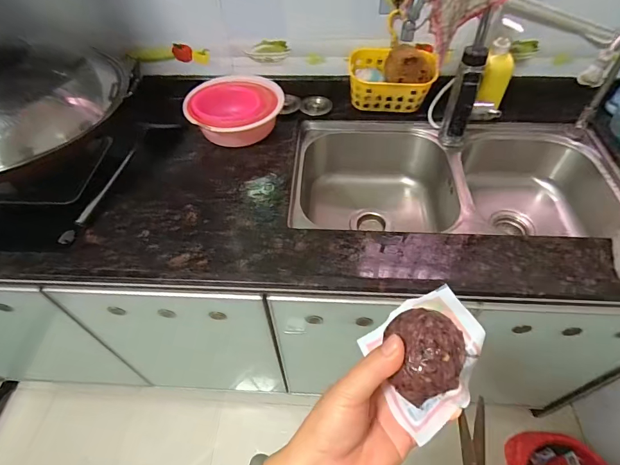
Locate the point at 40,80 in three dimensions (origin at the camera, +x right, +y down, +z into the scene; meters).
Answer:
(-0.508, -0.286, 0.693)

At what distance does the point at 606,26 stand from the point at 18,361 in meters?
2.004

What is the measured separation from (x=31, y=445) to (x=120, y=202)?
3.160 ft

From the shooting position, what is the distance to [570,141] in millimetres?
927

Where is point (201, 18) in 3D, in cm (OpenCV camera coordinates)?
(-27.2, -53.6, 92.4)

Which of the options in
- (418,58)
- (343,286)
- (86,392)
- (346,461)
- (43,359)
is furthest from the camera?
(43,359)

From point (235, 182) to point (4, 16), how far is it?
2.737 ft

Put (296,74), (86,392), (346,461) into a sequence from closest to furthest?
1. (346,461)
2. (296,74)
3. (86,392)

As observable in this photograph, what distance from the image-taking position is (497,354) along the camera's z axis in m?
1.403

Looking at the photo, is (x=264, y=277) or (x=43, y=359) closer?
(x=264, y=277)

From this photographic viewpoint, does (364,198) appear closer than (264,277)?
No

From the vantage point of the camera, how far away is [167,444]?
125.7cm

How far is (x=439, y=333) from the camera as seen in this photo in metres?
0.255

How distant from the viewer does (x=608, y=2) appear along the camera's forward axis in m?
0.830

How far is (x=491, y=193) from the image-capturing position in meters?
1.079

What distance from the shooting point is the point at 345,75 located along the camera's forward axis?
3.196 feet

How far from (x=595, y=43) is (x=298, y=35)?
71.0cm

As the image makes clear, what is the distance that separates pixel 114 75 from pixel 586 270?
99.2cm

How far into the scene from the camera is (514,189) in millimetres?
1043

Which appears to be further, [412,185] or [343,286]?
[412,185]

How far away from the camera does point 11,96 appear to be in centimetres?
61.8

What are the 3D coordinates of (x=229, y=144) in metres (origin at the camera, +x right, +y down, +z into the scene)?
(-0.188, -0.206, 0.858)

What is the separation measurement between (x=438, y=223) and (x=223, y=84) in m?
0.651
